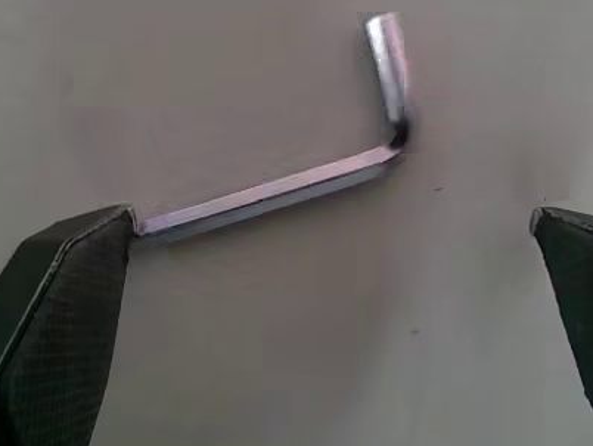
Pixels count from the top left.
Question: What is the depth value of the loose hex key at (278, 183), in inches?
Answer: around 4.3 inches

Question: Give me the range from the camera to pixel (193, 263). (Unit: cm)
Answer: around 10.8 centimeters

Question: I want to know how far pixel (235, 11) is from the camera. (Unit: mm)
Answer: around 107 millimeters

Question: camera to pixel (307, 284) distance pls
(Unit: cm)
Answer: around 11.2 centimeters

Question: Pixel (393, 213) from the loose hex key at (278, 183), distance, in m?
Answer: around 0.023 meters

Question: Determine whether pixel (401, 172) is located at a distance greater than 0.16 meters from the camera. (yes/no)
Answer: no

